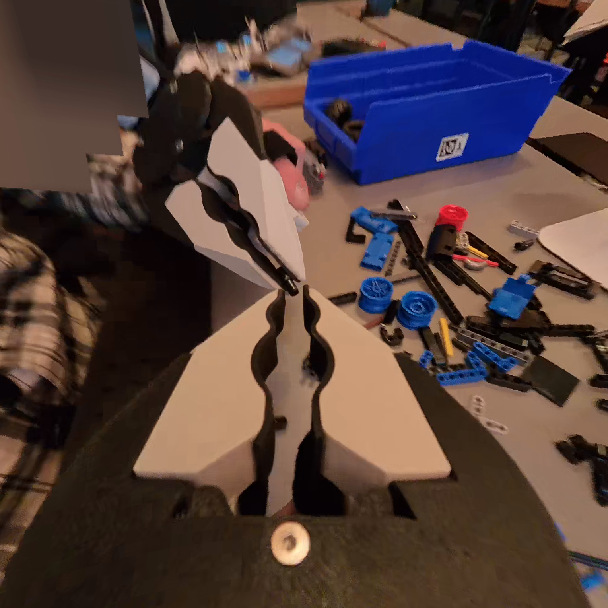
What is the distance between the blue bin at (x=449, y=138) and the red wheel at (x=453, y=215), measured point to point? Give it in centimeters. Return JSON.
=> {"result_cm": 14.0}
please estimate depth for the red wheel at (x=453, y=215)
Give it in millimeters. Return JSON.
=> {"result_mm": 383}
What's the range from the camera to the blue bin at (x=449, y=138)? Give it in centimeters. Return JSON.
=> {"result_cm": 45.2}
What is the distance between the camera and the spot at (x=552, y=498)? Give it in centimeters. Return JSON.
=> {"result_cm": 19.6}
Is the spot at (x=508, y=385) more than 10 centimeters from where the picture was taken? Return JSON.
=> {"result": true}
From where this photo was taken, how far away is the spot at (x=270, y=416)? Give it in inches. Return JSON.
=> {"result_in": 2.9}
